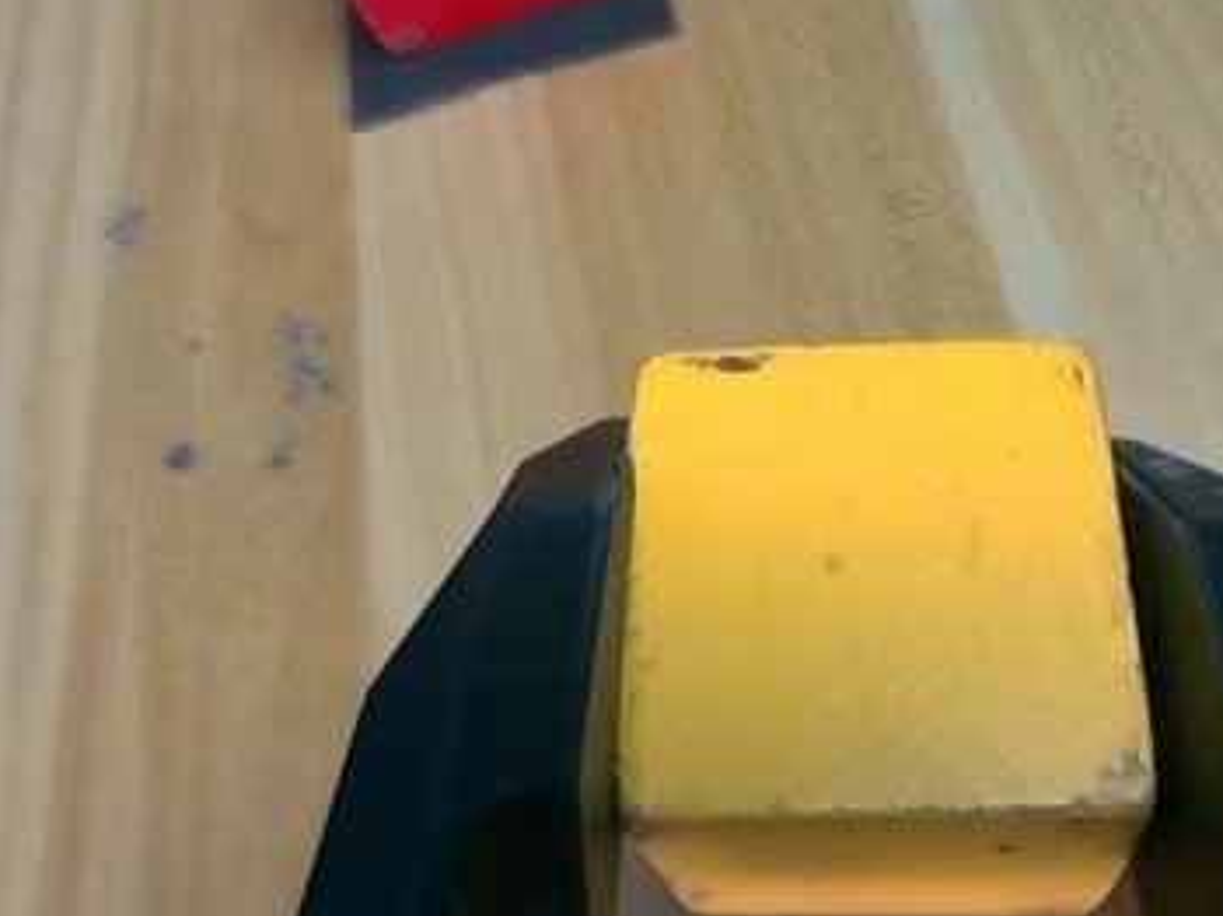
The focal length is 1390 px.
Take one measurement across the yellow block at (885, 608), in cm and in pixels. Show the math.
True size ≈ 4.3 cm
Opposite edges: (885, 347), (885, 914)
Size in the image = 914 − 347 = 567 px
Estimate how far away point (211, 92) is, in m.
0.20
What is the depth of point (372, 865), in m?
0.07
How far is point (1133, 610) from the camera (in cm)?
10.2
